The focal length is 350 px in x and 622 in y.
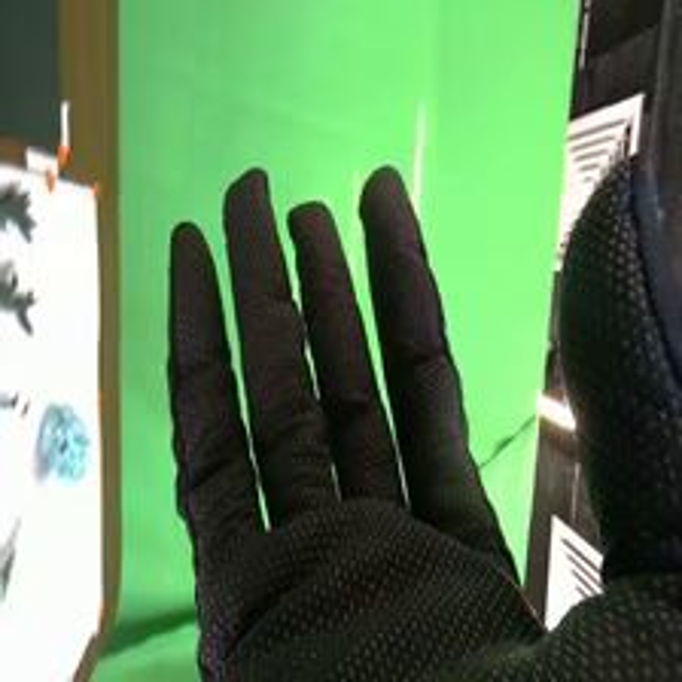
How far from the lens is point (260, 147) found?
1.501 feet
